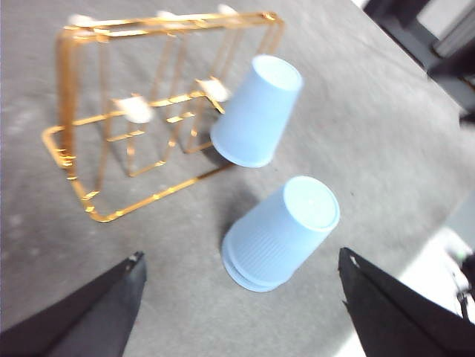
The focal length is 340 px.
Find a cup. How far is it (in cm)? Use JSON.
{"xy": [268, 243], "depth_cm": 31.1}
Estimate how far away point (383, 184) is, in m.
0.56
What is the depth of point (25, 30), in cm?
44.5
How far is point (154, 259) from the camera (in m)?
0.35
